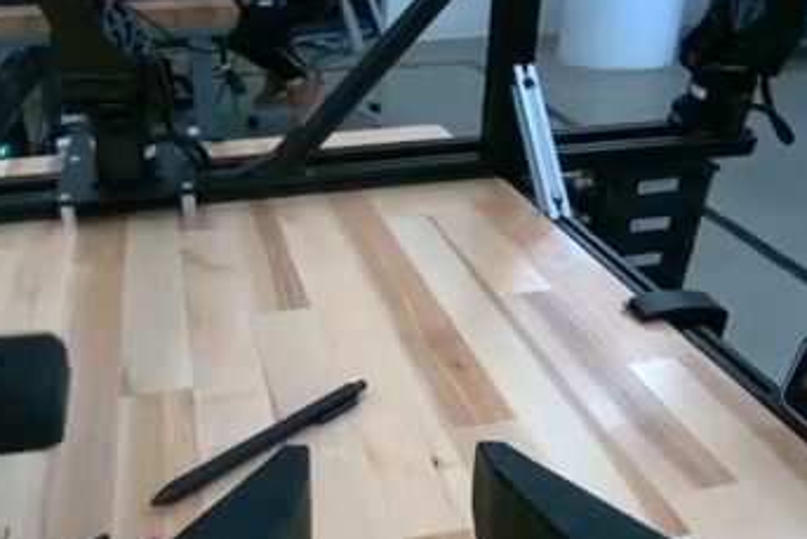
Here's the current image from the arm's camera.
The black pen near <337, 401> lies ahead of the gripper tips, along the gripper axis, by 12 in.
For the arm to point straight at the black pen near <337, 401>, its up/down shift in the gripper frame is 5 in down.
